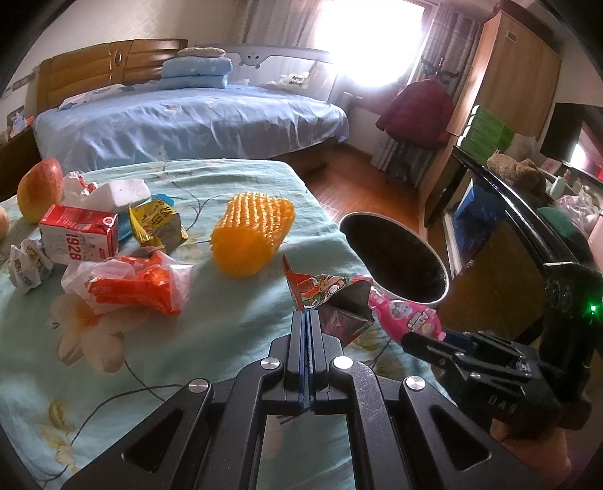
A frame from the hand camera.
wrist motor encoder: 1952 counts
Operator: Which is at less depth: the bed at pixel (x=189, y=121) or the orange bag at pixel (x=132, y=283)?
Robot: the orange bag
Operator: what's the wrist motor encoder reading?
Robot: The wrist motor encoder reads 1952 counts.
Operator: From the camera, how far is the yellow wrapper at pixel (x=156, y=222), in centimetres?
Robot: ~17.2 centimetres
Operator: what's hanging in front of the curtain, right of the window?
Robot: It's a dark red jacket or coat.
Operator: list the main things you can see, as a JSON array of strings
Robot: ["bed", "folded bedding", "floral cloth", "apple", "red and white box", "plastic wrappers", "foam net", "round bin", "jacket", "window", "curtains", "cabinet", "gripper"]
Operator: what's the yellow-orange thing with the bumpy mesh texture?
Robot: a foam fruit net
